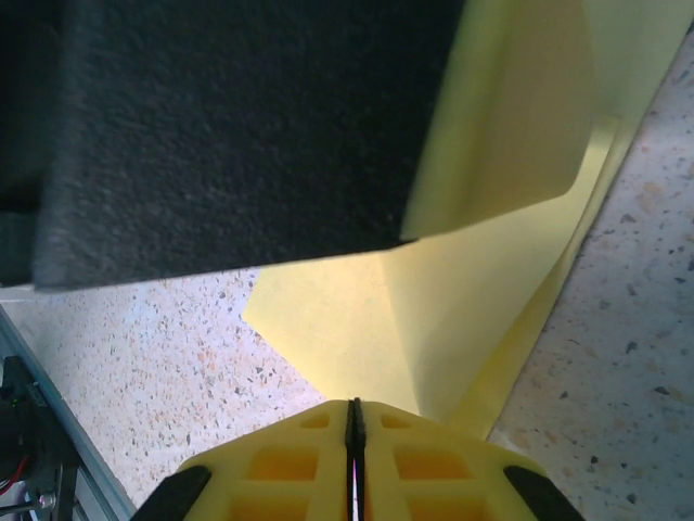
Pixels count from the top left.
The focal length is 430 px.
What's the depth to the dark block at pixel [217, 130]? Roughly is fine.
37 mm
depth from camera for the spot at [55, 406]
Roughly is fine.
338 mm
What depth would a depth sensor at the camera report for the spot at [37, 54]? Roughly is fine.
46 mm
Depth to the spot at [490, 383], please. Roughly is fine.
102 mm
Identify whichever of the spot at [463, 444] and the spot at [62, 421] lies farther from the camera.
the spot at [62, 421]
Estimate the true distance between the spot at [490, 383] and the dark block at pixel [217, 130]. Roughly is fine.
90 mm
